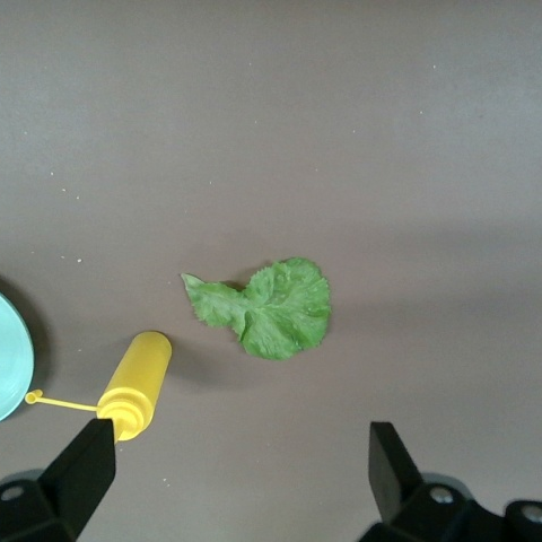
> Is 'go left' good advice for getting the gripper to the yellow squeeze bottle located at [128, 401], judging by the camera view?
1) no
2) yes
2)
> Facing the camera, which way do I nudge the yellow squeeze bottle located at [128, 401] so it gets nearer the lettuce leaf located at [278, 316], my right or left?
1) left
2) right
1)
